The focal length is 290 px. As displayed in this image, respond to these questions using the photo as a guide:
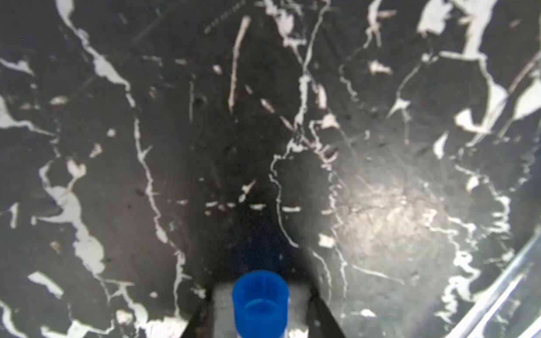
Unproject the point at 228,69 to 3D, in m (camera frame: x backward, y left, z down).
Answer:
(-0.065, 0.010, -0.021)

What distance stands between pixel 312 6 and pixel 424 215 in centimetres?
5.9

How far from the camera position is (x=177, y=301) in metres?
0.092

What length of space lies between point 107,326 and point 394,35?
0.113 meters

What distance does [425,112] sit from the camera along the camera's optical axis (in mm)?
71

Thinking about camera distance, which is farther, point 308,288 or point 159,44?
point 308,288

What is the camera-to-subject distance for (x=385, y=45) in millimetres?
65

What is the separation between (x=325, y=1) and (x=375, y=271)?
0.232 ft

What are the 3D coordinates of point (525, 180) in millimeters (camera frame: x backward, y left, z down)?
(-79, -67, 3)

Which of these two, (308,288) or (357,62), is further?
(308,288)

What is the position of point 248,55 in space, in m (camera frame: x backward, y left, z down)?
(-0.064, 0.005, -0.024)

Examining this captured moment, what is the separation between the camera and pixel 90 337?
0.317ft

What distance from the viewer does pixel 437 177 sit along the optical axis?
78 mm

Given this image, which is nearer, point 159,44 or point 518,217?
point 159,44

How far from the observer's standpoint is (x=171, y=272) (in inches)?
3.43

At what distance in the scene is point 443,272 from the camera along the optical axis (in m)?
0.090

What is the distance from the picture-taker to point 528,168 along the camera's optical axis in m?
0.078

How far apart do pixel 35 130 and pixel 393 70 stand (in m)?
0.086

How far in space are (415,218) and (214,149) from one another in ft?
0.189

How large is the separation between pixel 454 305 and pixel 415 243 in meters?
0.028

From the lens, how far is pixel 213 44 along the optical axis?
0.063 meters
